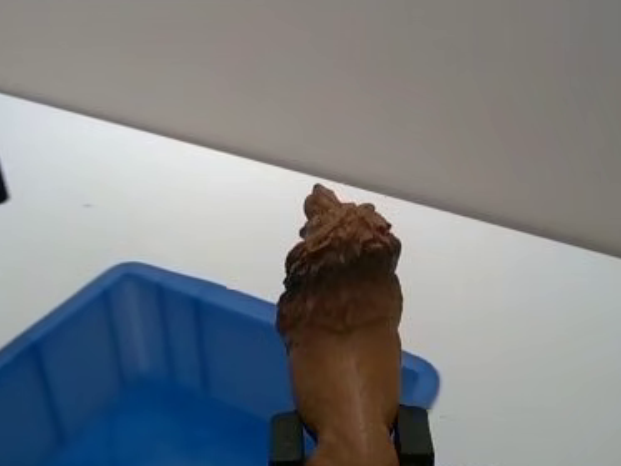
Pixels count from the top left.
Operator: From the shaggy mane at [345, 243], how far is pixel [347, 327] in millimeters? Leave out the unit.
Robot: 21
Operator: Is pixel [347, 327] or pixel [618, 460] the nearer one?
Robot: pixel [347, 327]
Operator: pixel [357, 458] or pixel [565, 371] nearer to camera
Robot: pixel [357, 458]
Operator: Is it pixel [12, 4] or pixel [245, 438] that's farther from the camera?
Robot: pixel [12, 4]
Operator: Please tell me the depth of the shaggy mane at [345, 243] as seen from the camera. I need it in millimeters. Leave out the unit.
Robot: 166
